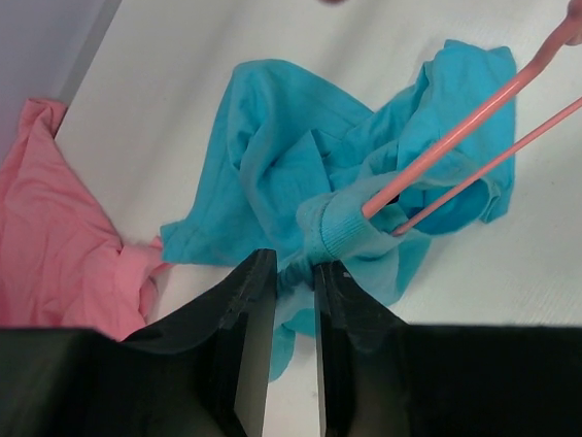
Question: How far left/right must the TCP travel to sit in line with the pink garment located at (61, 268) in cm? Digits only. Positive means left.
Answer: 27.9

Question: How far forward until the jaws are level with the pink garment located at (61, 268) in cm? Digits only.
Answer: 15.9

